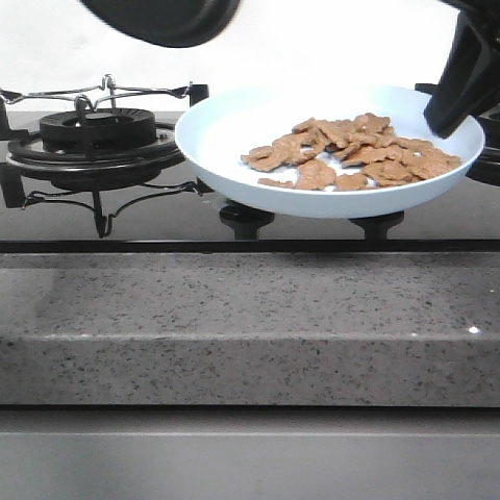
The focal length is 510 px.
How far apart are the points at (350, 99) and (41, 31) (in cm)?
59.2
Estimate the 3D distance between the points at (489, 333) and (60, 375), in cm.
20.0
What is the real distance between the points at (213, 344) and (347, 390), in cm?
6.7
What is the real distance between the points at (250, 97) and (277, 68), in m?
0.42
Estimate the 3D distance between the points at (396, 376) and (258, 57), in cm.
63.3
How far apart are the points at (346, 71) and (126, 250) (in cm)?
55.0
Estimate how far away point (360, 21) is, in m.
0.74
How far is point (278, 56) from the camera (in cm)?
75.8
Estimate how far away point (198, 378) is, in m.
0.24
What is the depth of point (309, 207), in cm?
24.4
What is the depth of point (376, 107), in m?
0.38
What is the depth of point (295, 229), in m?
0.86
